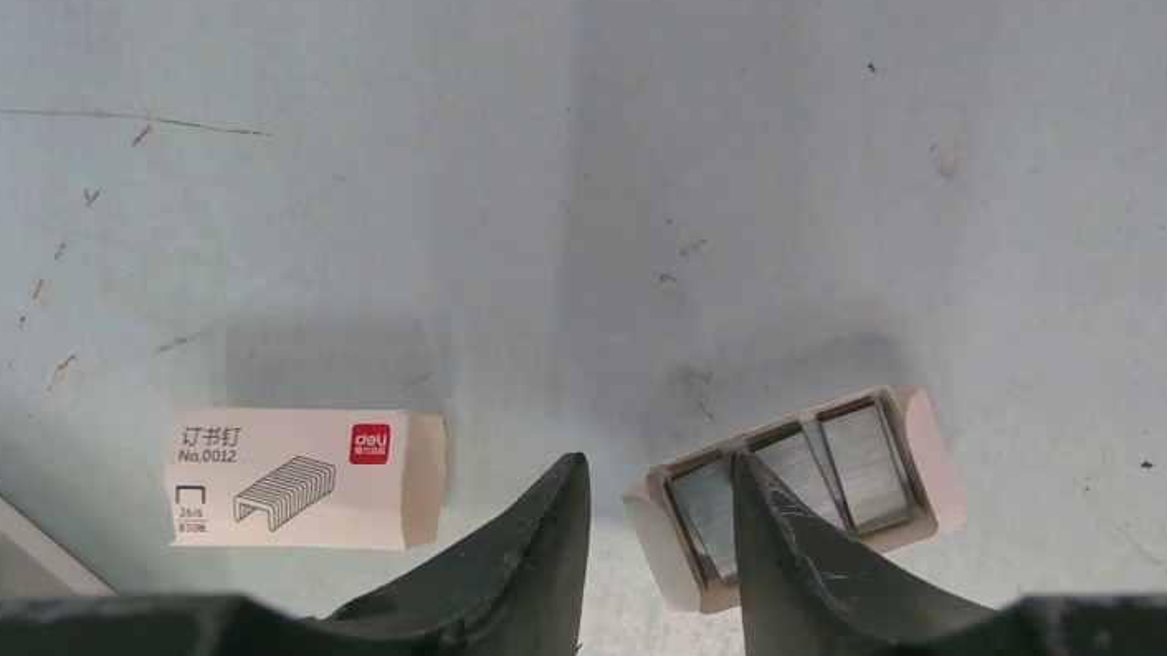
The box at <285, 476> width, in inches?

about 1 inch

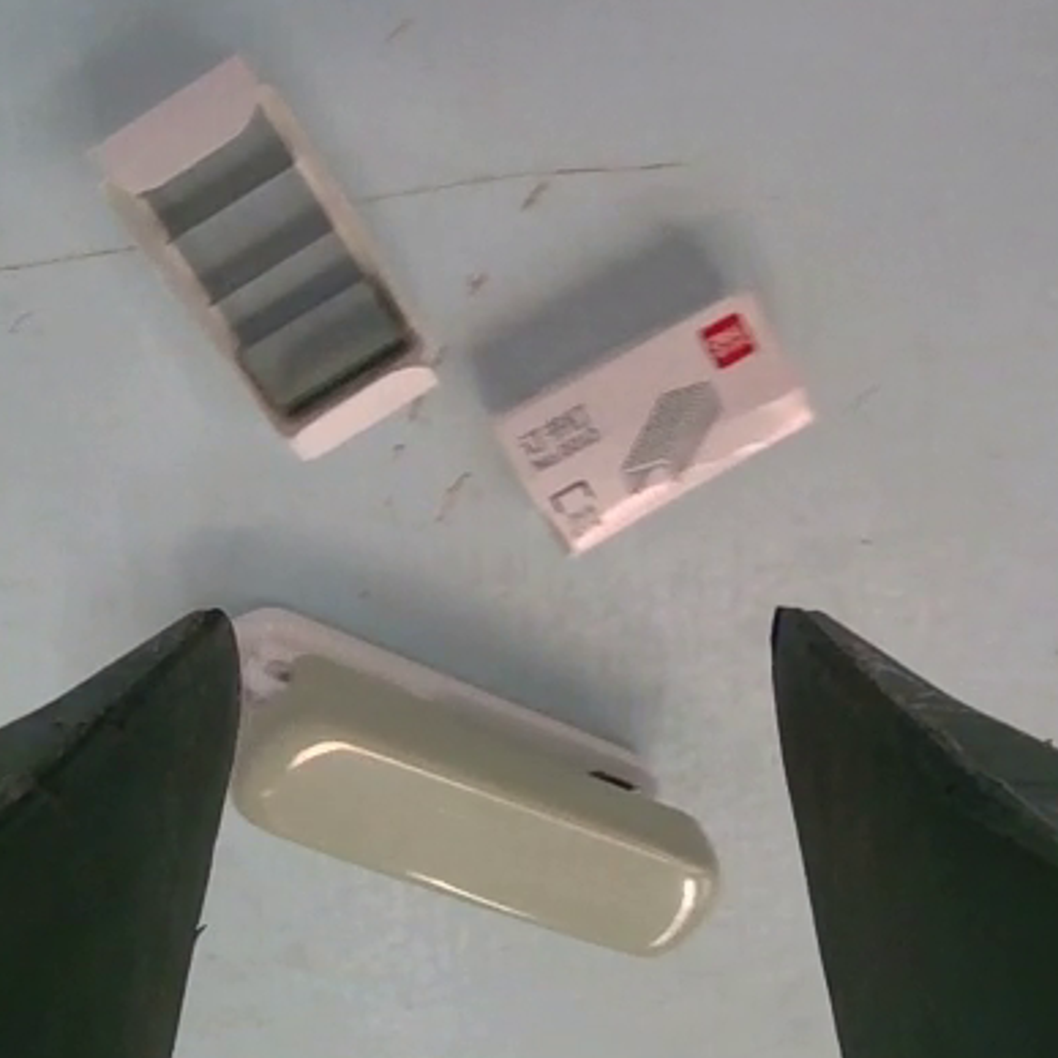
The small labelled box at <691, 399> width, in inches?

about 1 inch

